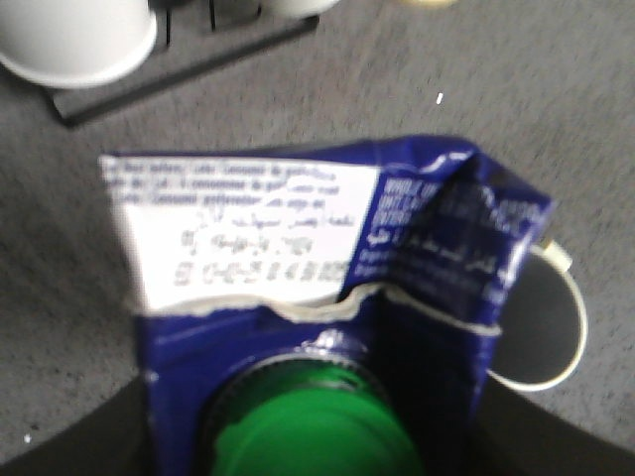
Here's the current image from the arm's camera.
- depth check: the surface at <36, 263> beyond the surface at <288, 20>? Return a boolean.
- false
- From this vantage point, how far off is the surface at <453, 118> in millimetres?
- 435 millimeters
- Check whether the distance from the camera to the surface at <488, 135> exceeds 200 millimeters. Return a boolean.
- true
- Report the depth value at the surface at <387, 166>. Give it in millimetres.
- 71 millimeters
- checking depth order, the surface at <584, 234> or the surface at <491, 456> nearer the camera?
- the surface at <491, 456>
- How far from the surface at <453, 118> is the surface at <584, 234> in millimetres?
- 149 millimeters
